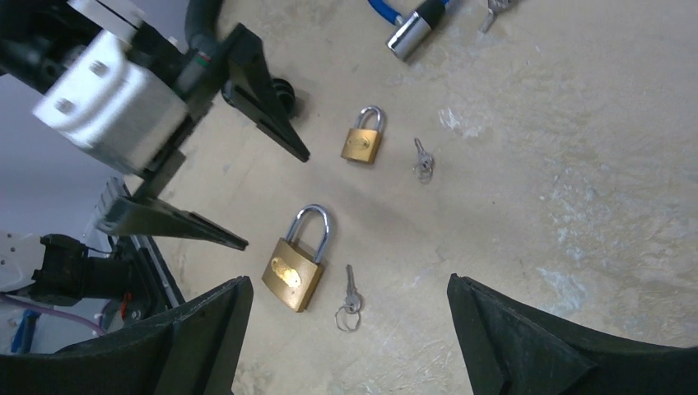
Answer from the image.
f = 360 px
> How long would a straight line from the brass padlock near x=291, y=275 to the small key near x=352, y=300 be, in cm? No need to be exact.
About 7 centimetres.
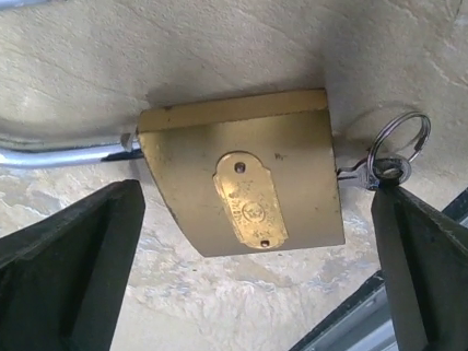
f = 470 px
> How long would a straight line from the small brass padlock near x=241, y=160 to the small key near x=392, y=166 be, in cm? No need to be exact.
About 5 centimetres.
